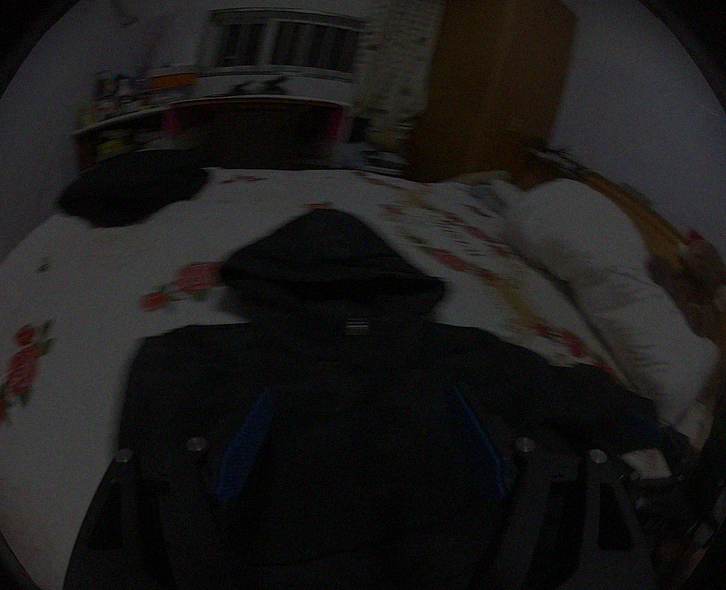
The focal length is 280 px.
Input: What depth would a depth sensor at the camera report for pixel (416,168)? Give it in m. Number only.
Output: 1.60
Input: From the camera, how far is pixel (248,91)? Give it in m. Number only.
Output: 1.09
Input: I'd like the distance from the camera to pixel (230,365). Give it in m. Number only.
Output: 0.23
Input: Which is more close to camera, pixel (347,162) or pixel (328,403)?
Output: pixel (328,403)
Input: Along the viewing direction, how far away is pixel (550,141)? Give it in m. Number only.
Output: 1.12
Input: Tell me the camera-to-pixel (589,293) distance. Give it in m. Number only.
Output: 0.54
